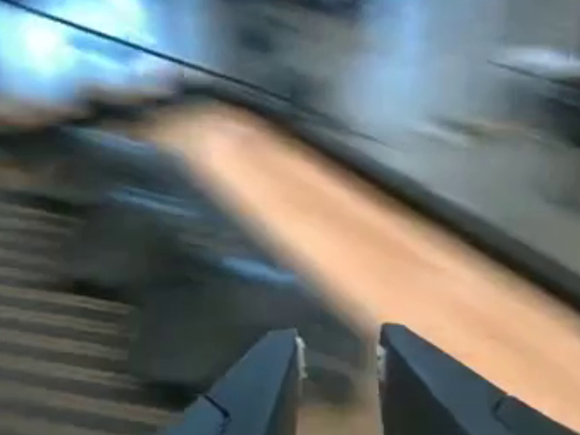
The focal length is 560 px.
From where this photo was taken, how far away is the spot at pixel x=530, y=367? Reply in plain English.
35.3 cm or so.

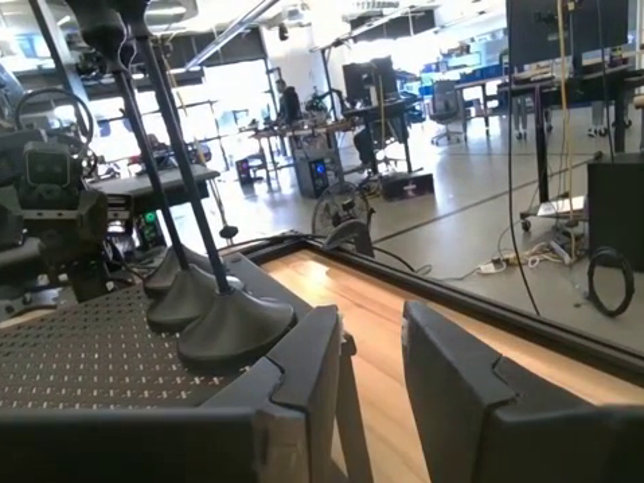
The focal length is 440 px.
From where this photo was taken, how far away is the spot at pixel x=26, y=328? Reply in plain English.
32.8 cm or so.

